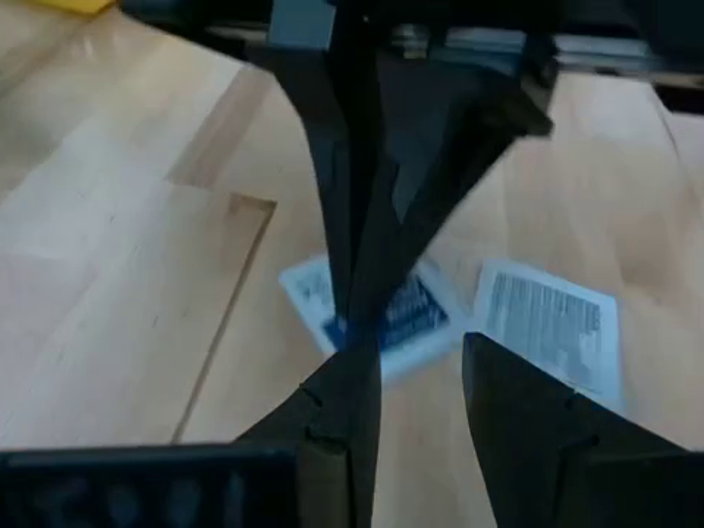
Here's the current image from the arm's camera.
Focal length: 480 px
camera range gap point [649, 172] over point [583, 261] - 43mm
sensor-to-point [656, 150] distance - 229mm
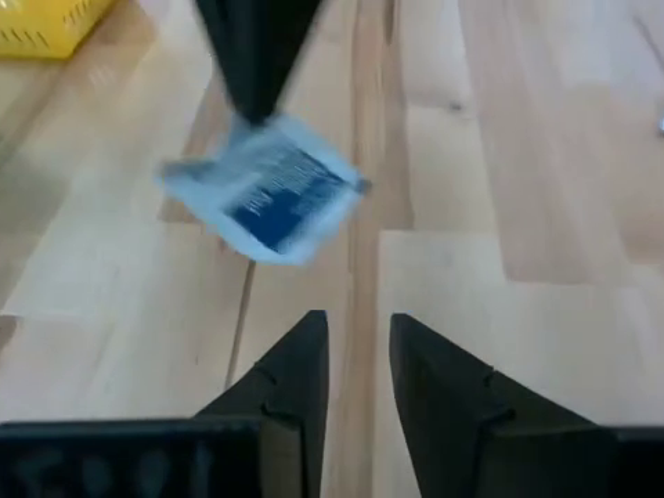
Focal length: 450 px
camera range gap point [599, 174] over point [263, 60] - 57mm
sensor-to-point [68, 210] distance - 179mm
